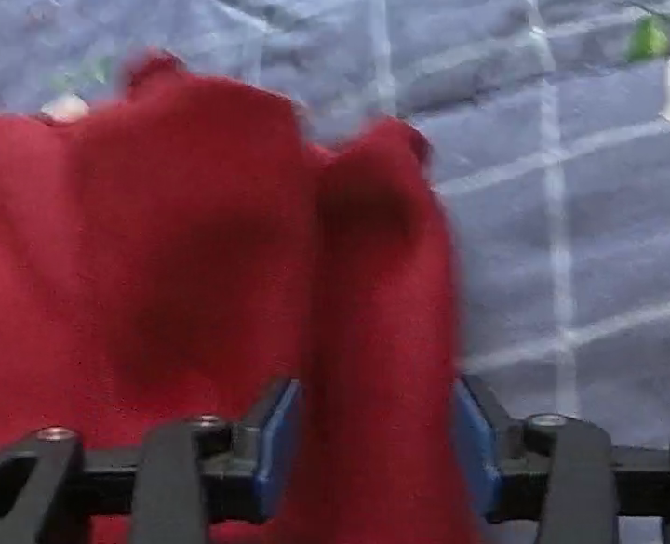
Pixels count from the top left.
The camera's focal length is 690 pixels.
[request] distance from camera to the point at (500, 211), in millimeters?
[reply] 230
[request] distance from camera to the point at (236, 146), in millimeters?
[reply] 208
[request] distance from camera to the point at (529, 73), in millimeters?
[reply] 255
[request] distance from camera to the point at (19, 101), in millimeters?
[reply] 437
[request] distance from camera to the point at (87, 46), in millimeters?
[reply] 435
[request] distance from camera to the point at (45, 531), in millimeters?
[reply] 69
